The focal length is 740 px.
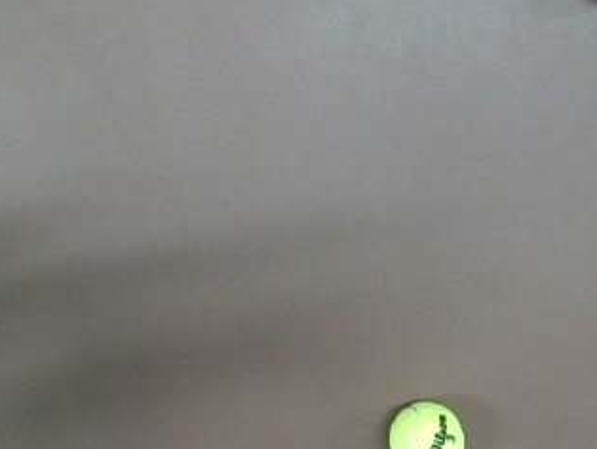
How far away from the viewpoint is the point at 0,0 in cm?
64.9

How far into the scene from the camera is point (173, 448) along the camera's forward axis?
2.353ft

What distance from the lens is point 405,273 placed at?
67.0 cm

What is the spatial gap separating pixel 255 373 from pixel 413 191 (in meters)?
0.226

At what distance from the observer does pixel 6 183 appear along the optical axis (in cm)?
67.9

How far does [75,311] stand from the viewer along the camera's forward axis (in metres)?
0.697

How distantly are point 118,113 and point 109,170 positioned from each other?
52 mm

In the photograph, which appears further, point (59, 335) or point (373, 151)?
point (59, 335)

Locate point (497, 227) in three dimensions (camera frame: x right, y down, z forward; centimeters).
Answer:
(17.9, 0.2, 65.7)

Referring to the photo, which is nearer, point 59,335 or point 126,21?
point 126,21

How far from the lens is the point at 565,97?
63.2cm

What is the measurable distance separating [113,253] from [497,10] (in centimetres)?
40.6

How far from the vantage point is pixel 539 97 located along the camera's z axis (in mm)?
634

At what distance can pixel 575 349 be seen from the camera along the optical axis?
0.674 metres

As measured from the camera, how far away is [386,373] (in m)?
0.690

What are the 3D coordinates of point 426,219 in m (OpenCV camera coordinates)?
(0.116, -0.004, 0.660)

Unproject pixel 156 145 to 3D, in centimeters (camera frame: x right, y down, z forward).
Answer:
(-12.6, -7.1, 66.3)

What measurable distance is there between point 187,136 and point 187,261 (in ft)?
0.377

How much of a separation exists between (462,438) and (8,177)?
47.3 centimetres

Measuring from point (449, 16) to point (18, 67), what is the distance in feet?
1.253

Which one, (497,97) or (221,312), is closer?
(497,97)
